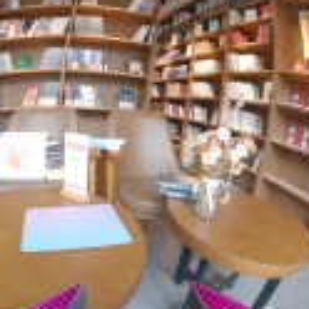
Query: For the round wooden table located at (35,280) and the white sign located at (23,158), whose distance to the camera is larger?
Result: the white sign
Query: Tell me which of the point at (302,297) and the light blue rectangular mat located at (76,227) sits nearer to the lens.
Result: the light blue rectangular mat located at (76,227)
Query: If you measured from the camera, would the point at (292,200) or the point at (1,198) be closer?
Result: the point at (1,198)
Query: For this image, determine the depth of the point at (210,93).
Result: 9.6 feet
